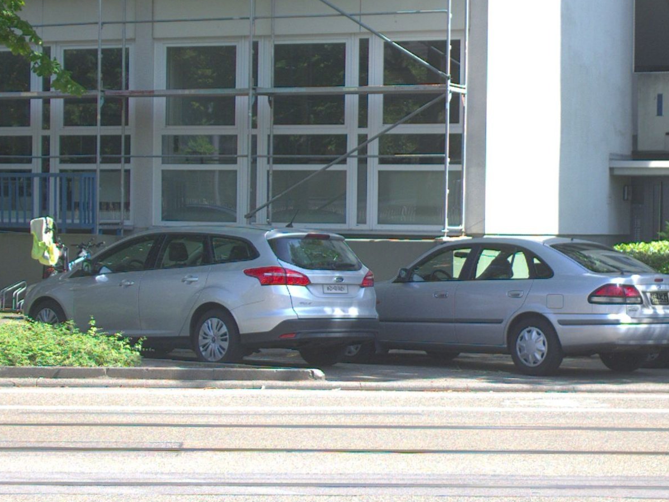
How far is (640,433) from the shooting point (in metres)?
14.2

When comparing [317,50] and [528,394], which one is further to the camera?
[317,50]

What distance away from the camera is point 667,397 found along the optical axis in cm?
1795

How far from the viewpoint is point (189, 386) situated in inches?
703

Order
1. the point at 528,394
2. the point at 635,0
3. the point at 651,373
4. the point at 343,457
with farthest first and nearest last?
the point at 635,0, the point at 651,373, the point at 528,394, the point at 343,457

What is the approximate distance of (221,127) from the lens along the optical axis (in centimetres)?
2959

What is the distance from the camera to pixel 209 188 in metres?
29.9

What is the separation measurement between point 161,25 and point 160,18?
0.10 m

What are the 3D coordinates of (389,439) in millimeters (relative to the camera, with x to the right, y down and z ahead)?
(385, 1317, 13488)

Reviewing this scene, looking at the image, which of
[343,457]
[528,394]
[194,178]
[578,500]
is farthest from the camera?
[194,178]

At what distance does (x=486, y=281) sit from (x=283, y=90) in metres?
8.64

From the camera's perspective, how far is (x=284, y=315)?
750 inches

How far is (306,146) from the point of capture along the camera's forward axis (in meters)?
29.4

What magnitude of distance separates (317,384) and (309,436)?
14.5 ft

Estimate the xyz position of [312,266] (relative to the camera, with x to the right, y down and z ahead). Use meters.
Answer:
(-0.23, 0.16, 19.46)

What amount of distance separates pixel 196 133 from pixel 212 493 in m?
19.3

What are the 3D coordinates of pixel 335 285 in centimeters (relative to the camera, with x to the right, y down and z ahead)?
(1, 35, 1935)

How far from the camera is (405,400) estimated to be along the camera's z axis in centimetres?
1693

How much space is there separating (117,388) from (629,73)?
17.9m

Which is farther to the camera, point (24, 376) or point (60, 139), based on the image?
point (60, 139)

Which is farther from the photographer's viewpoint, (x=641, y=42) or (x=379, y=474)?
(x=641, y=42)

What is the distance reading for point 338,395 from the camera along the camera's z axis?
677 inches

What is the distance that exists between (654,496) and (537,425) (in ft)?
11.5
